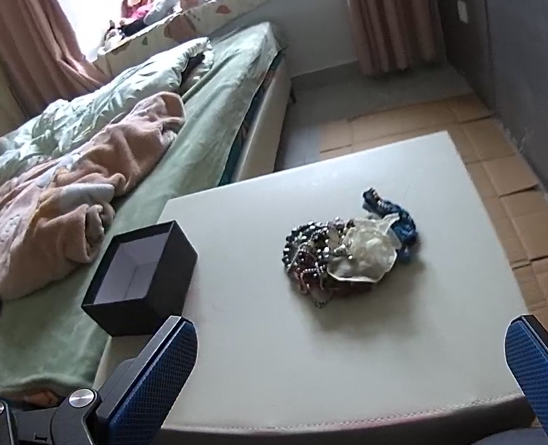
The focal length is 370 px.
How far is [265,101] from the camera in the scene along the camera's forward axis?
126.7 centimetres

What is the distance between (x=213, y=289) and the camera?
0.397 m

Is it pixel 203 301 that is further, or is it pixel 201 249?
pixel 201 249

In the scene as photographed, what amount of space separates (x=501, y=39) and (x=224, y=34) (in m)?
1.363

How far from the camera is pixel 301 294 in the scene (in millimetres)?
346

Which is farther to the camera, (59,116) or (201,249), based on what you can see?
(59,116)

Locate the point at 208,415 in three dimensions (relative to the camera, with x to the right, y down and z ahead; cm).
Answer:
(-6.2, 16.1, 28.0)

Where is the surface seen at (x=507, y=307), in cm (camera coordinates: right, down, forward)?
(17.7, 6.8, 23.9)

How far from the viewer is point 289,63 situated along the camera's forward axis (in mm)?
1811

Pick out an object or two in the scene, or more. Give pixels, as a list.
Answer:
- box [143,277]

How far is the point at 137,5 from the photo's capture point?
2.294 m

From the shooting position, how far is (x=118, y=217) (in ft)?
2.024

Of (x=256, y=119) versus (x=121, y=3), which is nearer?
(x=256, y=119)

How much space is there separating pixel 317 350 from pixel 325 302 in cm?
5.0

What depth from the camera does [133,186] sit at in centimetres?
67.9

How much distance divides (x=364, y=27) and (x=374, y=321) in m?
1.578

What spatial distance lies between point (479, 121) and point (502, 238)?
0.591m

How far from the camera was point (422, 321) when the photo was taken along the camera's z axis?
0.269 meters
